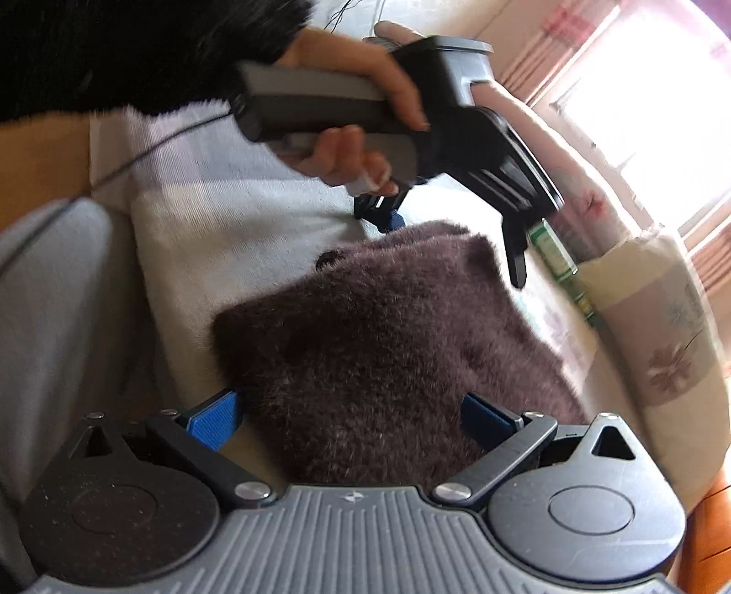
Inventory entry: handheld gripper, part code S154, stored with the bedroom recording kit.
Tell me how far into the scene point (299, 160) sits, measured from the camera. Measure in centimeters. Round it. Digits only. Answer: 18
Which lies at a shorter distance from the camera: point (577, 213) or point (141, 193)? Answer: point (141, 193)
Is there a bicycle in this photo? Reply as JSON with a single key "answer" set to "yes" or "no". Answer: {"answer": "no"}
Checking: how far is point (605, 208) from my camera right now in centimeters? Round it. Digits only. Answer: 67
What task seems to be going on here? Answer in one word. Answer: Folding
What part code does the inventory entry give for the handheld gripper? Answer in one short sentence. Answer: The part code is S154.
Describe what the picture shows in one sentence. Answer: A person's hand holds a black and grey gripper device over a fuzzy dark brown piece of fabric on a bed, with pillows and a bright window behind and another gripper's jaws in the foreground.
